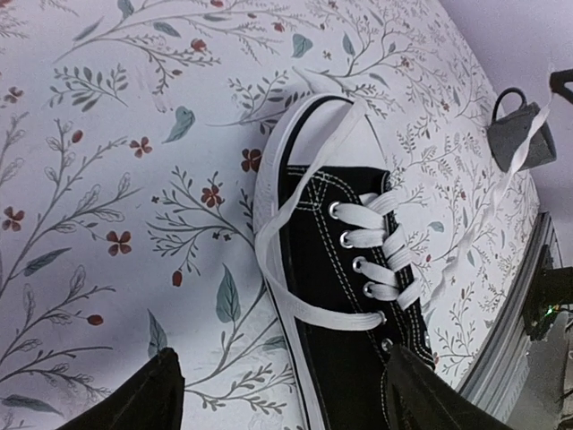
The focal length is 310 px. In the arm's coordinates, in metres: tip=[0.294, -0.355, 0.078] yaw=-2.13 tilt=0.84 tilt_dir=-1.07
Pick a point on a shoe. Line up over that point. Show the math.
Shoe: at (333, 253)
Spot straight below the gripper: (222, 336)
Error right in the picture ≈ 0.050 m
Error up in the picture ≈ 0.046 m
Picture right, in the arm's axes = (cos(yaw), sin(yaw)) = (cos(-2.13), sin(-2.13)) = (-0.531, -0.848)
Picture up, in the arm's axes = (-sin(yaw), cos(yaw)) = (0.848, -0.531)
Move = error right × picture right + error up × picture up = 0.050 × (-0.531, -0.848) + 0.046 × (0.848, -0.531) = (0.012, -0.067) m
Goal = tip + move = (0.294, -0.355) + (0.012, -0.067) = (0.306, -0.422) m
Length of the move = √(0.012² + (-0.067)²) = 0.068 m
Already lined up (within 0.02 m)? 0.068 ≥ 0.02, so no
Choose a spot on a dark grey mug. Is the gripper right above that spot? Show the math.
Dark grey mug: at (508, 132)
Spot straight below the gripper: (222, 336)
Error right in the picture ≈ 0.372 m
Error up in the picture ≈ 0.221 m
Picture right, in the arm's axes = (cos(yaw), sin(yaw)) = (cos(-2.13), sin(-2.13)) = (-0.531, -0.848)
Picture up, in the arm's axes = (-sin(yaw), cos(yaw)) = (0.848, -0.531)
Move = error right × picture right + error up × picture up = 0.372 × (-0.531, -0.848) + 0.221 × (0.848, -0.531) = (-0.010, -0.433) m
Goal = tip + move = (0.294, -0.355) + (-0.010, -0.433) = (0.284, -0.788) m
Length of the move = √((-0.010)² + (-0.433)²) = 0.433 m
Lined up (within 0.02 m)? 0.433 ≥ 0.02, so no
